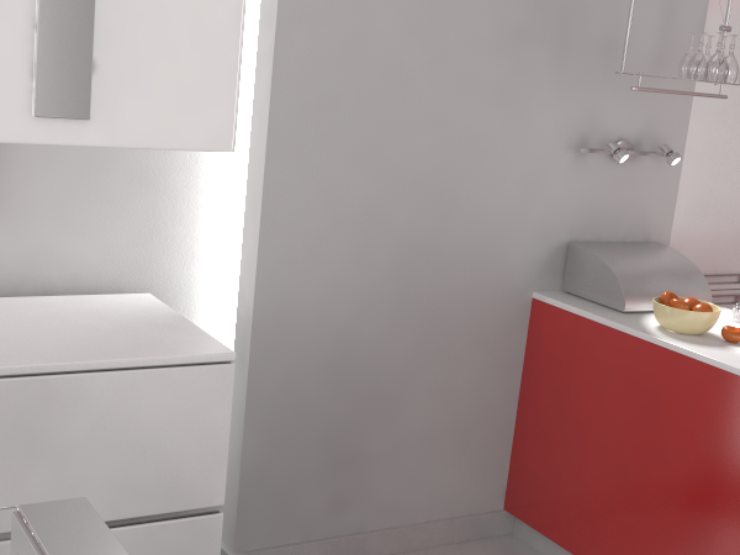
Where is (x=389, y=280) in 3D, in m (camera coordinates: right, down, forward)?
(0.06, 0.01, 3.39)

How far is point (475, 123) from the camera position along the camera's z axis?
342cm

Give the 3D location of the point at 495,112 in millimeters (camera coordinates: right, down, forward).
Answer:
(393, -518, 3451)

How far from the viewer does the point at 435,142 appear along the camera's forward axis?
3362mm

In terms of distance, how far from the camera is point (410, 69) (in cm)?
325

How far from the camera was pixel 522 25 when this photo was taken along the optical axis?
135 inches

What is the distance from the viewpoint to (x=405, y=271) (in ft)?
11.2

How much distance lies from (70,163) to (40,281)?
1.12ft

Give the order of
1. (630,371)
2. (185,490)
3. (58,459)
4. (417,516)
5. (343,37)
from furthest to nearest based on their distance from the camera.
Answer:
(417,516), (630,371), (343,37), (185,490), (58,459)

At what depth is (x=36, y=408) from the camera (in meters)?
2.40

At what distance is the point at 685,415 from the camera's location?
3140 mm

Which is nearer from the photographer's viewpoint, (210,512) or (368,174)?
(210,512)

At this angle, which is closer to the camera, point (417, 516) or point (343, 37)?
point (343, 37)

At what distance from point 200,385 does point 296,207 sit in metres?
0.75

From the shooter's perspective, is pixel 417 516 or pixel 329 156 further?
pixel 417 516

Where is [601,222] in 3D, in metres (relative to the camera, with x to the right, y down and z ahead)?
(0.80, -0.19, 3.79)

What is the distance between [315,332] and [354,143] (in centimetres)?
58

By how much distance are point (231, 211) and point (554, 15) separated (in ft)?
3.94

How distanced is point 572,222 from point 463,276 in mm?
469

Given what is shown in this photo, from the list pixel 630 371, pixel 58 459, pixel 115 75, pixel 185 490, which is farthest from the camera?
pixel 630 371

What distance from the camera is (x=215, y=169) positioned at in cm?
323

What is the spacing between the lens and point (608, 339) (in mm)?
3397

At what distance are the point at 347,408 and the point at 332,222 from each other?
0.60 m
